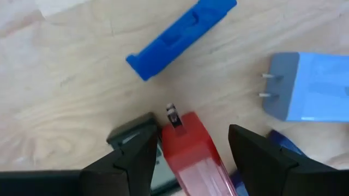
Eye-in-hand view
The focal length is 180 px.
end effector lateral offset to the small red block near (188, 150): Left: 0.4 cm.
